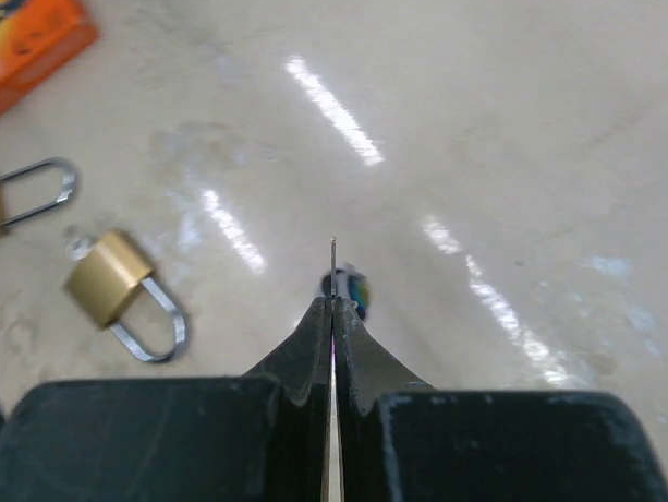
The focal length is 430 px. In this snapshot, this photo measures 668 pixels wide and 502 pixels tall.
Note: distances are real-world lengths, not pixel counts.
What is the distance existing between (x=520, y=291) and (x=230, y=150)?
0.764ft

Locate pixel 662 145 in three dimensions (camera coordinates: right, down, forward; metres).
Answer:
(0.202, -0.065, 0.260)

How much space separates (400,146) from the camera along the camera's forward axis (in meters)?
0.300

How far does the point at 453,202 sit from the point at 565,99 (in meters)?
0.096

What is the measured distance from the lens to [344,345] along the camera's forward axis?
0.098 metres

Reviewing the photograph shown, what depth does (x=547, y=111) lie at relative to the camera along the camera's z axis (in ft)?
0.909

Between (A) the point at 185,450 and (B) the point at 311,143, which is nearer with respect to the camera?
(A) the point at 185,450

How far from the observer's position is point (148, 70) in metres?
0.351

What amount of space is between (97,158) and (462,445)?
0.401 meters

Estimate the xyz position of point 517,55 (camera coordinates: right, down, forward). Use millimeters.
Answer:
(122, -130, 283)

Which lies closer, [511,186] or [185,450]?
[185,450]

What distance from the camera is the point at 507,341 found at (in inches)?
10.95

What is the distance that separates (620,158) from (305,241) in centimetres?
21.3

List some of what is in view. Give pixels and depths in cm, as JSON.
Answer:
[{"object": "thin key blade", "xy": [332, 258], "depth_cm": 30.2}]

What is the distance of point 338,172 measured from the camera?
31.0 cm

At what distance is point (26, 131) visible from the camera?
38.0 centimetres

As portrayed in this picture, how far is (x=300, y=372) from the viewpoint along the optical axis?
83 mm

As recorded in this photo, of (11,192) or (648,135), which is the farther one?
(11,192)
